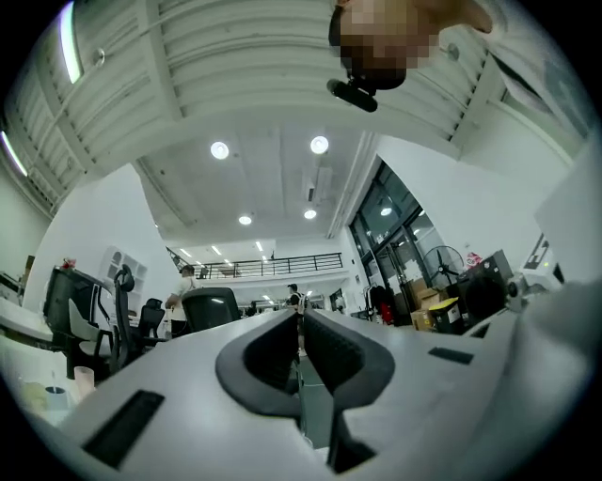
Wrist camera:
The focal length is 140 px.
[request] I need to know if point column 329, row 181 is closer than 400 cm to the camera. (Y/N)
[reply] N.
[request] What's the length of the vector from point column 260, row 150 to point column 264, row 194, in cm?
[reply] ~202.4 cm.
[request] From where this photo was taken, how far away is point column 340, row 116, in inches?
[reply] ~44.8 in.
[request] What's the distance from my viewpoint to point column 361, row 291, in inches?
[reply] ~219.5 in.
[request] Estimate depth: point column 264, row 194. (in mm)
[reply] ~6010 mm.
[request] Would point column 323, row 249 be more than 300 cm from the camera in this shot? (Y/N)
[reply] Y.
